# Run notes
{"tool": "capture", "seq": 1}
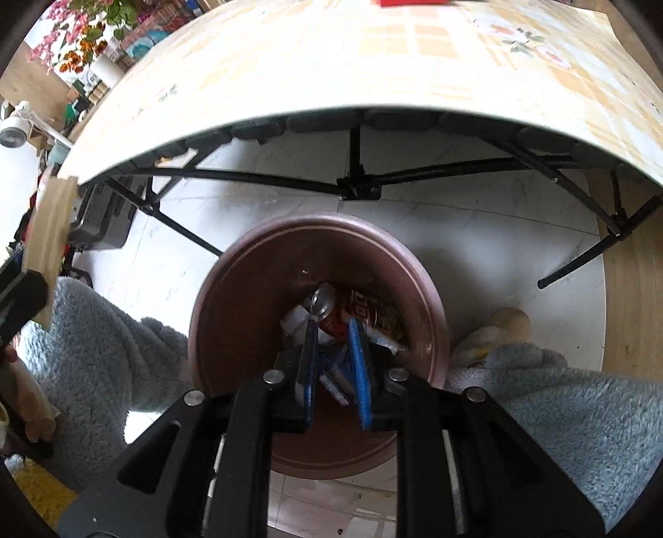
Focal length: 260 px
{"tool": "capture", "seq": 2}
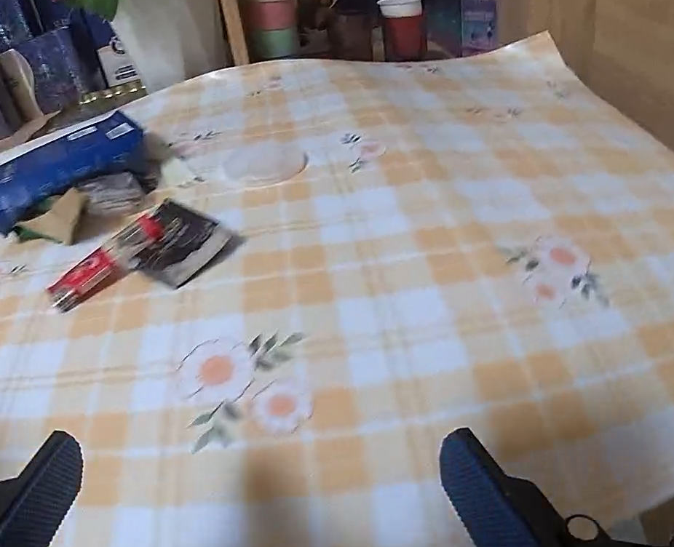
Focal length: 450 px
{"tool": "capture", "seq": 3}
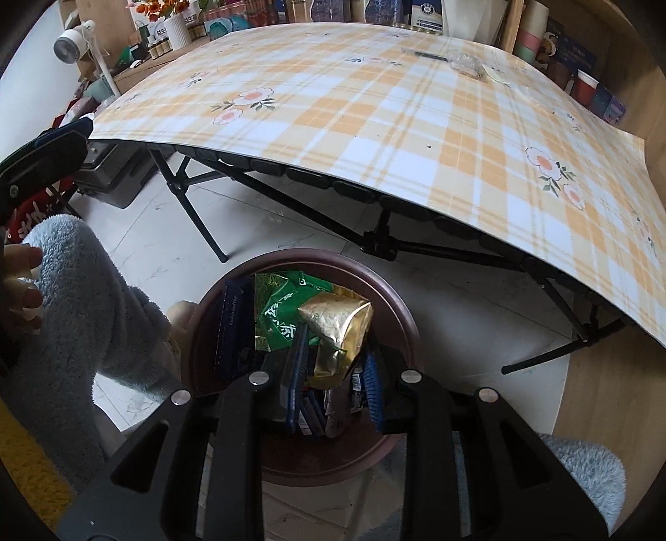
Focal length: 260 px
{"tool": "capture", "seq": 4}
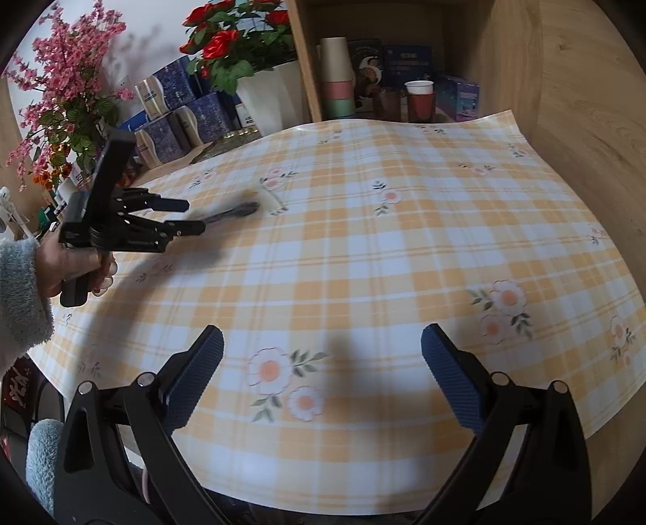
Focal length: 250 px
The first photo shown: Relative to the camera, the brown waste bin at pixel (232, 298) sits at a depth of 29.4 cm.
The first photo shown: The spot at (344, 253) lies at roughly 29.8 cm from the camera.
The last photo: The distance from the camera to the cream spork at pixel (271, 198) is 33.2 cm.
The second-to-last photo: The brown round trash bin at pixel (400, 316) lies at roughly 25.9 cm from the camera.
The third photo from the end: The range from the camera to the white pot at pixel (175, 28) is 51.1 cm.
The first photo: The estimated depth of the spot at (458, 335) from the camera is 48.5 cm.
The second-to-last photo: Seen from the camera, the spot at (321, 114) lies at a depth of 16.9 cm.
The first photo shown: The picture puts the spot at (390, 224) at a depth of 59.2 cm.
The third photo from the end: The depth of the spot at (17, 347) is 21.9 cm.
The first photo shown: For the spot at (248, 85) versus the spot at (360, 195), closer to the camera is the spot at (248, 85).
